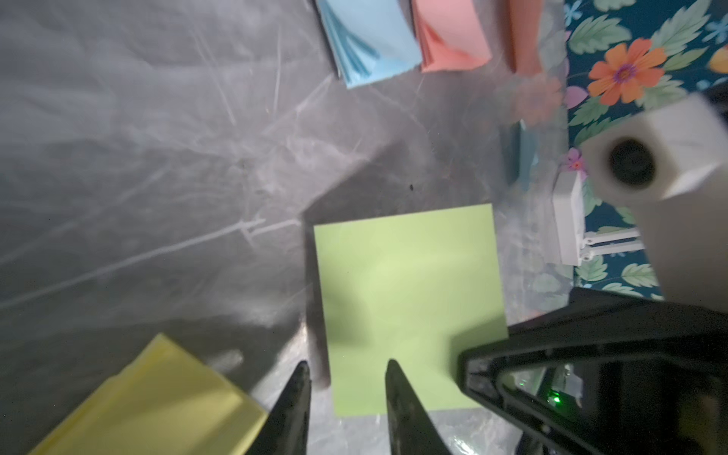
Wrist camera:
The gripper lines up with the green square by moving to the right.
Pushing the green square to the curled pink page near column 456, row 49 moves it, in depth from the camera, farther
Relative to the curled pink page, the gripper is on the left.
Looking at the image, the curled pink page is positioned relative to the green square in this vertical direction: up.
